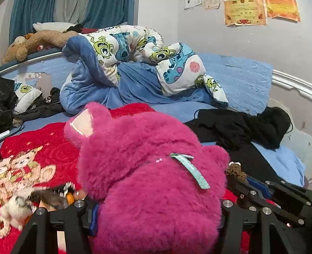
- Could you work out the distance between pixel 274,104 and the red blanket at 42,145? Answer in cm. A rough figure will do. Reply in plain English.
- A string stretched from pixel 274,104 to the red blanket at 42,145 would measure 127 centimetres.
- Could you work out the distance between the magenta plush bear at 150,183 and the pale teal ribbon tag at 189,170? Answer in cm. A rough figure will do. Reply in plain English.
- A string stretched from the magenta plush bear at 150,183 to the pale teal ribbon tag at 189,170 would measure 2 centimetres.
- Could you work out the distance between pixel 48,180 and pixel 80,63? Answer in cm. A rough figure will do. Reply in plain English.
- A string stretched from pixel 48,180 to pixel 80,63 would measure 74 centimetres.
- Could you work out the distance between pixel 73,155 and pixel 217,133? Answer in cm. A rough figure will do. Reply in plain English.
- A string stretched from pixel 73,155 to pixel 217,133 would measure 56 centimetres.
- Could you work out the distance between pixel 36,196 and pixel 195,239? Answer in cm. A rough figure will do. Reply in plain English.
- A string stretched from pixel 36,196 to pixel 195,239 would measure 34 centimetres.
